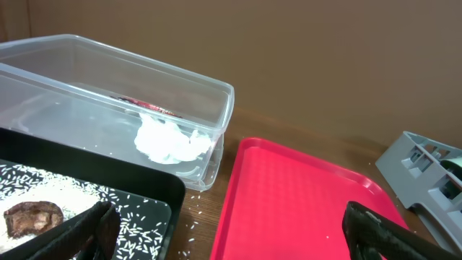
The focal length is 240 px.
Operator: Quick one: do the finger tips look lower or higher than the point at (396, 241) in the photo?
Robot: Higher.
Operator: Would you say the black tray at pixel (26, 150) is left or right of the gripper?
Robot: Left.
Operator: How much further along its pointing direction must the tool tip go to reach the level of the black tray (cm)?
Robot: 16.5 cm.
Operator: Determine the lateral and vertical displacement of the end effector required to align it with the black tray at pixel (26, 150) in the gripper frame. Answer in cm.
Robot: Left 24.2 cm, down 7.0 cm.
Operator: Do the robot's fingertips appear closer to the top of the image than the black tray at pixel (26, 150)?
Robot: No.
